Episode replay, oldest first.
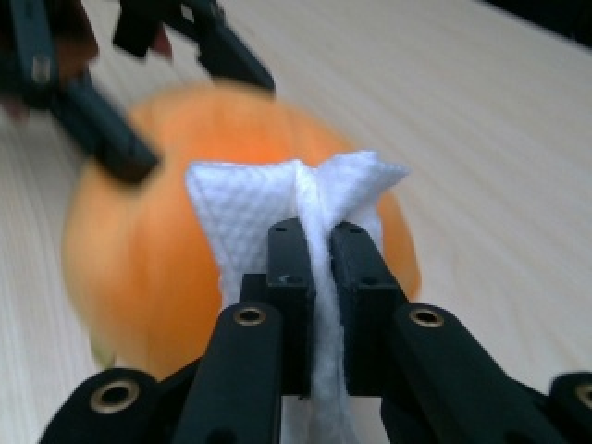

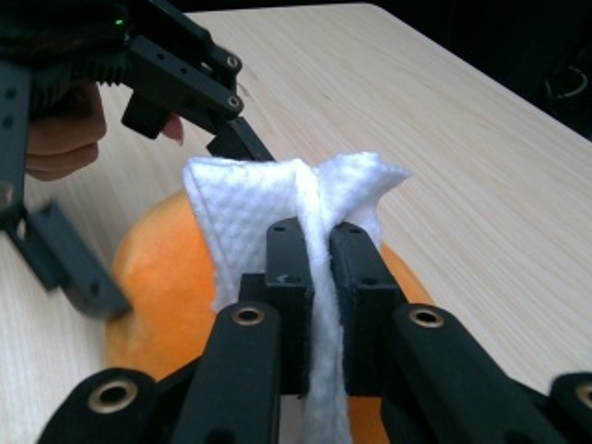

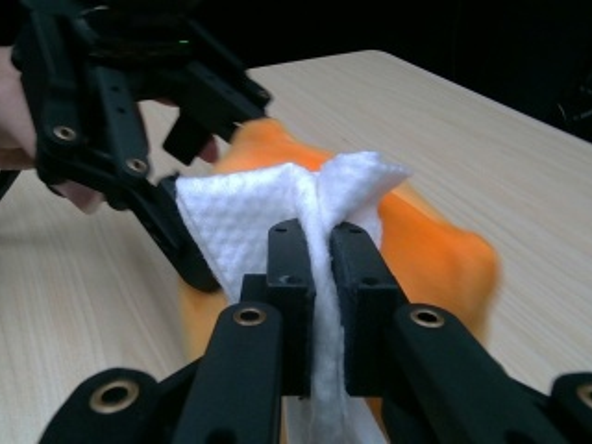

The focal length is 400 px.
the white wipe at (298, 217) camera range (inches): 4
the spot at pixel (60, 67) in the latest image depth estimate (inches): 5
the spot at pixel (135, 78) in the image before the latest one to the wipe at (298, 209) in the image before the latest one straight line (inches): 4
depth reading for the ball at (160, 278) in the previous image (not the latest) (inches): 4
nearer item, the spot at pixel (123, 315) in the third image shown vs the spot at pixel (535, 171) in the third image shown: spot at pixel (123, 315) in the third image shown
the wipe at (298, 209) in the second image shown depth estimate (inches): 4
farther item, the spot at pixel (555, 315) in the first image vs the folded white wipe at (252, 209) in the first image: spot at pixel (555, 315) in the first image
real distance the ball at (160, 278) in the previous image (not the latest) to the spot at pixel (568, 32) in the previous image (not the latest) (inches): 63
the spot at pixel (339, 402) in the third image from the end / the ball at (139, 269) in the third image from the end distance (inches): 2
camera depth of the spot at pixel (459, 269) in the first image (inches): 9
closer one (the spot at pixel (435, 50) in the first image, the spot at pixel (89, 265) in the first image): spot at pixel (89, 265) in the first image
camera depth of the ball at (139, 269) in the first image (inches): 4
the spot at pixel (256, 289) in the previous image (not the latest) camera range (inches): 3
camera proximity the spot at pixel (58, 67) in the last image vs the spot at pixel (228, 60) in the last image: spot at pixel (58, 67) in the last image
